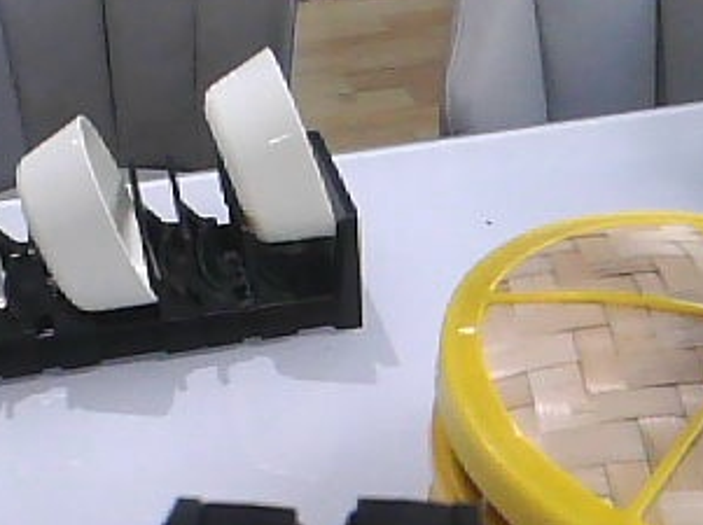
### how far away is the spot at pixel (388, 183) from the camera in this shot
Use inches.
33.8 in

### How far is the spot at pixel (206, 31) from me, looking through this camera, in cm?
143.1 cm

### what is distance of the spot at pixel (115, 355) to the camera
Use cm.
67.5 cm

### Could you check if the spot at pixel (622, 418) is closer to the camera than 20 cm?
no

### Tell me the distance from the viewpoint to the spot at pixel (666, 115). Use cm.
94.2 cm

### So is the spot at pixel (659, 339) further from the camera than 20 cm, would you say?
yes

